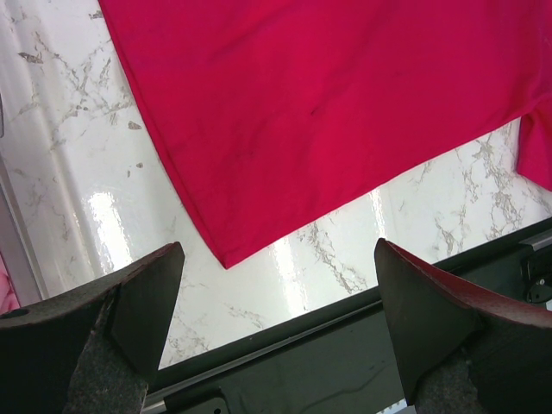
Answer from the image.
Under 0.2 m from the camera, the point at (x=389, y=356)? no
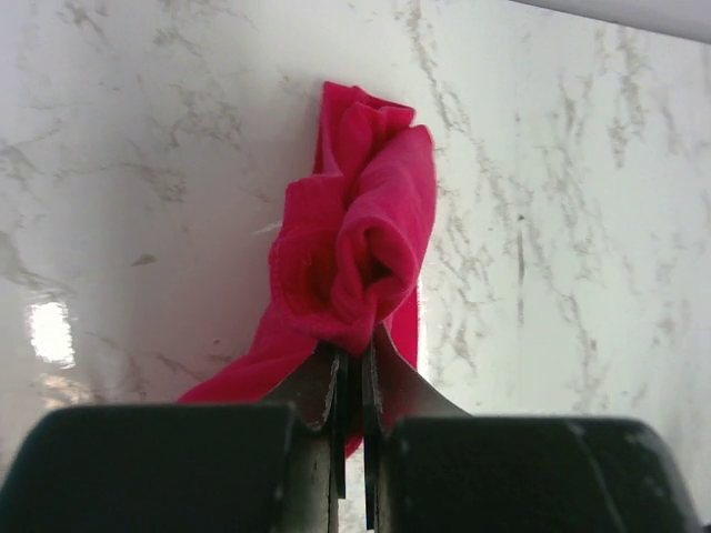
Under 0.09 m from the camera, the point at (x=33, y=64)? no
